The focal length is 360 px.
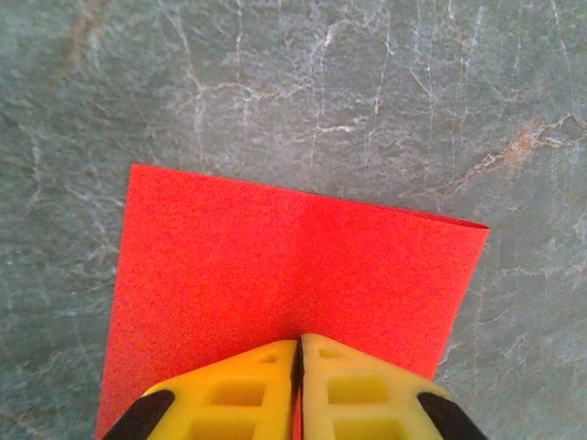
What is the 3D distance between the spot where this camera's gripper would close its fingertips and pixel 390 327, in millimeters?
29

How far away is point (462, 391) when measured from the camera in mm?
139

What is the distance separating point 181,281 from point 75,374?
0.03 metres

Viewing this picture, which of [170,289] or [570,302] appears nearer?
[170,289]

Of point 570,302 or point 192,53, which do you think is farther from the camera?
point 570,302

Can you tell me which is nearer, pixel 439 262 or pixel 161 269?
pixel 161 269

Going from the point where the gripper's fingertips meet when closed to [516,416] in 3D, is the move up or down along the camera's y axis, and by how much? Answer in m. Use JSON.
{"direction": "down", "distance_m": 0.058}

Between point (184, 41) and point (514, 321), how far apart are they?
15.5cm

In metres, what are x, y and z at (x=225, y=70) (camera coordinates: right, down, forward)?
(-0.012, -0.028, 0.068)

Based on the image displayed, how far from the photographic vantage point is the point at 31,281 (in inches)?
2.39

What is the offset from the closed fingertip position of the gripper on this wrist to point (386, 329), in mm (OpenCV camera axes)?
(26, -4, 9)

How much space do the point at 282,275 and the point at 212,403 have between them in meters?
0.03

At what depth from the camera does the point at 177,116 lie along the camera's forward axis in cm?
6.6

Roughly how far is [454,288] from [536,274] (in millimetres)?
61

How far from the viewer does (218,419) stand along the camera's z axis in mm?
59

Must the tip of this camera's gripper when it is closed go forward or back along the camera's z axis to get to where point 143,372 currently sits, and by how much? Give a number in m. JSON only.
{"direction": "back", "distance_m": 0.020}

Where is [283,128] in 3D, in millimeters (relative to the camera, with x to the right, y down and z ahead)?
(-1, -19, 76)

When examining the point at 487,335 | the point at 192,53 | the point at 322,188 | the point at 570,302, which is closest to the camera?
the point at 192,53

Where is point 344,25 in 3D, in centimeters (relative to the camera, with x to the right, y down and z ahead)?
(1.2, -4.2, 7.7)

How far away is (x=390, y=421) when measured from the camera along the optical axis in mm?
56

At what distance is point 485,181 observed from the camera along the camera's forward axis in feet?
0.37

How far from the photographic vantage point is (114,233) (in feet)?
0.21

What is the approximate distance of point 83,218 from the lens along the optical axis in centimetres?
6.2

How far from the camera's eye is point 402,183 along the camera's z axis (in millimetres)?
97

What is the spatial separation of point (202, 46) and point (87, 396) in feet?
0.23

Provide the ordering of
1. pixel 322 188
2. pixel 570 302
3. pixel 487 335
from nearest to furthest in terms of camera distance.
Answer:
pixel 322 188 < pixel 487 335 < pixel 570 302

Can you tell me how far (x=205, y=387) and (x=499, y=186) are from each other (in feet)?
0.35
